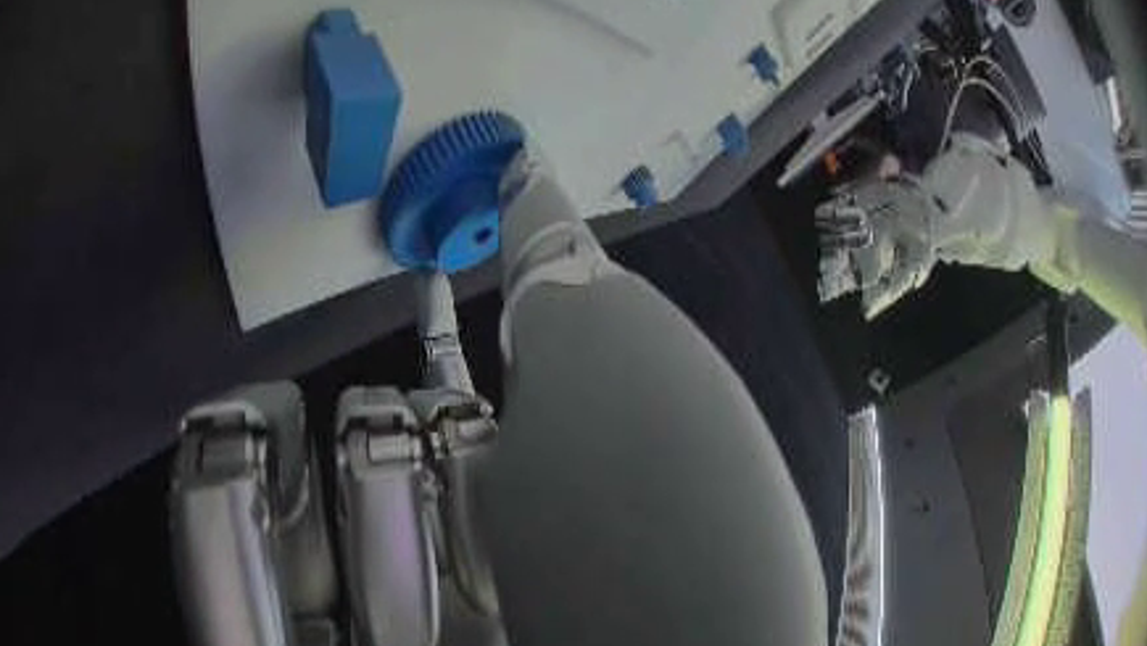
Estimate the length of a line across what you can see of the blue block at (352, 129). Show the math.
Real span: about 3.0 cm
Edge pixels: (352, 11), (352, 204)
Span in the image = 204 - 11 = 193 px
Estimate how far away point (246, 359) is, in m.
0.133
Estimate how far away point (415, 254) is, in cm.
11.7
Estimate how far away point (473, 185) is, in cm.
10.4
